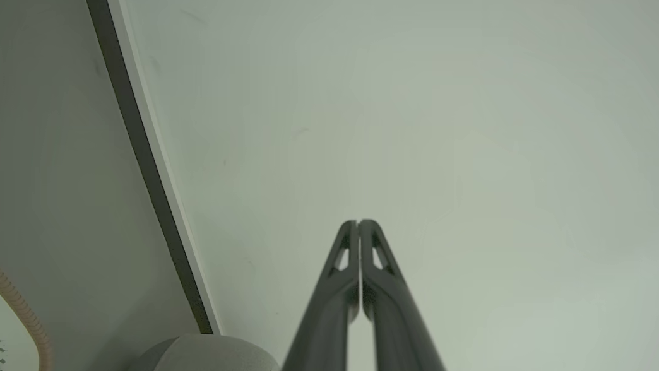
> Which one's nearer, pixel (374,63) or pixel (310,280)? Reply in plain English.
Of pixel (310,280) and pixel (374,63), the one nearer the lens is pixel (374,63).
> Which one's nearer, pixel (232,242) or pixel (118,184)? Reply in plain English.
Of pixel (118,184) and pixel (232,242), the one nearer the lens is pixel (118,184).
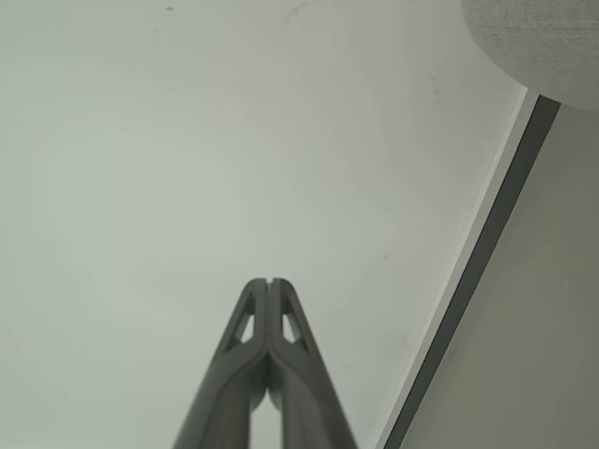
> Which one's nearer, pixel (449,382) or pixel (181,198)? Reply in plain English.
Of pixel (181,198) and pixel (449,382), the one nearer the lens is pixel (181,198).
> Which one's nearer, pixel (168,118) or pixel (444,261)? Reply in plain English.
Of pixel (444,261) and pixel (168,118), the one nearer the lens is pixel (168,118).
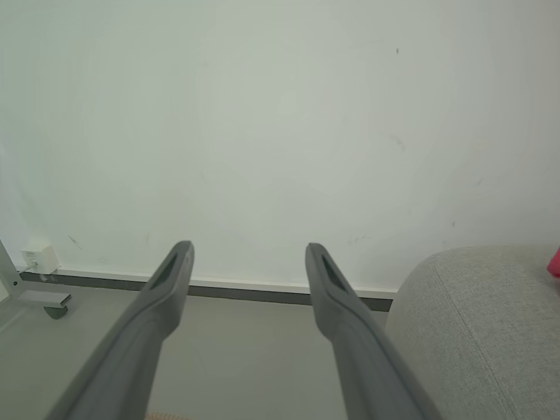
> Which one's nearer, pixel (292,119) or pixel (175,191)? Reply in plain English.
Of pixel (175,191) and pixel (292,119), the one nearer the lens is pixel (292,119).
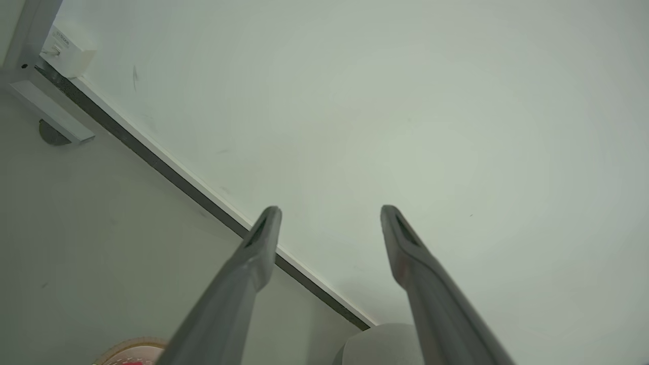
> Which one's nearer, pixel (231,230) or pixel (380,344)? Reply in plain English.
Of pixel (380,344) and pixel (231,230), the one nearer the lens is pixel (380,344).
